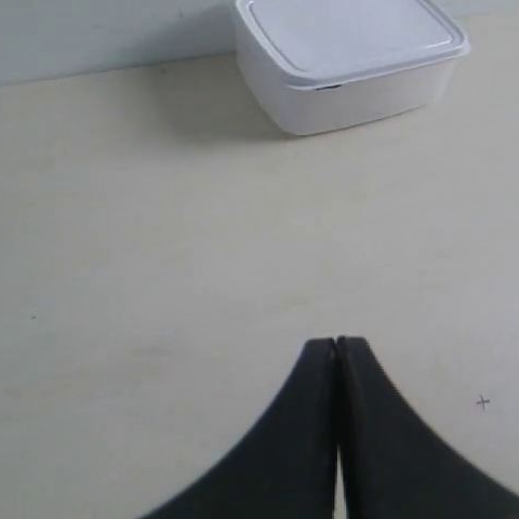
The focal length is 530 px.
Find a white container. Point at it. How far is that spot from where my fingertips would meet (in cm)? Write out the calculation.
Where the fingertips would meet: pixel (337, 377), depth ≈ 12.0 cm
White container: pixel (328, 65), depth ≈ 41.3 cm
Ahead = object depth - fingertip depth = 41.3 - 12.0 = 29.3 cm
Right of the fingertips ≈ -0.3 cm
Down from the fingertips ≈ -16.3 cm
Distance = sqrt(ahead^2 + right^2 + down^2) = sqrt(29.3^2 + (-0.3)^2 + (-16.3)^2) = 33.5 cm
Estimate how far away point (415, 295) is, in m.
0.372
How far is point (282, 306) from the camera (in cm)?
35.1
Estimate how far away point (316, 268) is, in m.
0.374
